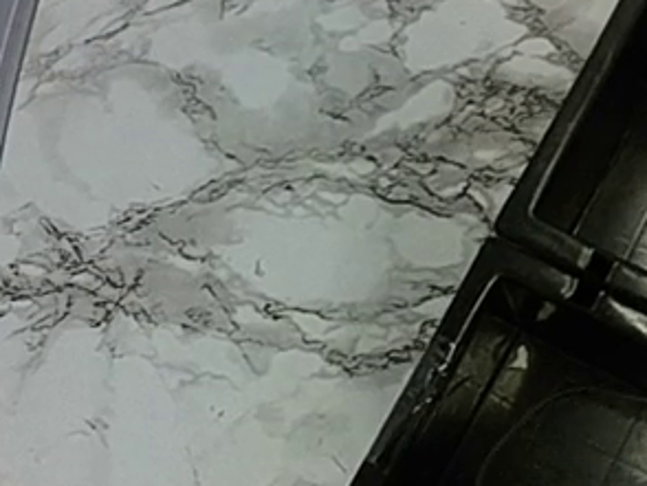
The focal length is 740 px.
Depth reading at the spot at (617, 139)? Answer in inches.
11.2
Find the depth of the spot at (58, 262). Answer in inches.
14.7
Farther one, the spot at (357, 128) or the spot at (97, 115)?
spot at (97, 115)
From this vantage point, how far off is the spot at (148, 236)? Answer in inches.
14.1
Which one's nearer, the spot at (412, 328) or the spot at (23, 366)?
spot at (412, 328)
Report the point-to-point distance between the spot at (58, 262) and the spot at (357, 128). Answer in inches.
6.7
